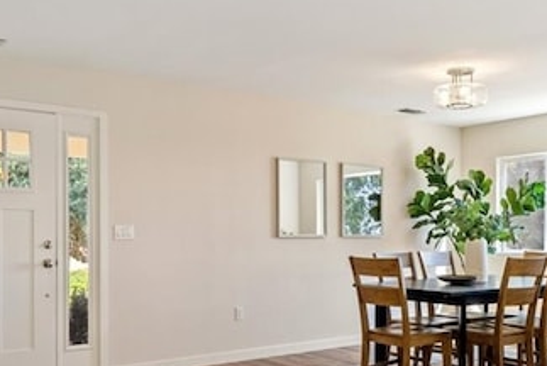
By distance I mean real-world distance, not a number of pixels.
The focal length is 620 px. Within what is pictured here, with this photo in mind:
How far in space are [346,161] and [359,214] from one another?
0.55 m

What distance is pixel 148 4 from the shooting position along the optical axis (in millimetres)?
3435

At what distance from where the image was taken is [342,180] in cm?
616

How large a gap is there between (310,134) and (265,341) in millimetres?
1978

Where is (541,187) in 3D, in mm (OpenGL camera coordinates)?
(2591, -56, -6161)

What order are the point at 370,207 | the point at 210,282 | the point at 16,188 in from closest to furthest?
the point at 16,188
the point at 210,282
the point at 370,207

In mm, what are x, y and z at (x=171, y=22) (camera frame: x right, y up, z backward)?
(-593, 918, -3720)

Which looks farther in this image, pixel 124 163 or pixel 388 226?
pixel 388 226

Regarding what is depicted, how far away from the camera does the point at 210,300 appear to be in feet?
17.0

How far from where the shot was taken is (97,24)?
3732mm

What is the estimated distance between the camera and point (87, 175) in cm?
465

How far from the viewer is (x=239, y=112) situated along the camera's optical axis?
5512 mm

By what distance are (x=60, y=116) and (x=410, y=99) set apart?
3.09 m

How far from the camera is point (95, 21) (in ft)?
12.1

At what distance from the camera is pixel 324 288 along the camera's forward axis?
596 centimetres

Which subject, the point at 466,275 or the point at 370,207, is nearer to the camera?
the point at 466,275

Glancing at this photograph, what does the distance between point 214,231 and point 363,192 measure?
1.82m

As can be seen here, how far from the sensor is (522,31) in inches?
155

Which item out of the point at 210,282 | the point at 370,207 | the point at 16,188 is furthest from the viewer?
the point at 370,207

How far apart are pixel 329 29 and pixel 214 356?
9.21ft

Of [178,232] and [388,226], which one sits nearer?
[178,232]

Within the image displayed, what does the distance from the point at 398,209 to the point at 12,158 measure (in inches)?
155

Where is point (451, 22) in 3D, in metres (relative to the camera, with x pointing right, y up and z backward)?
(1.04, 0.92, -3.80)
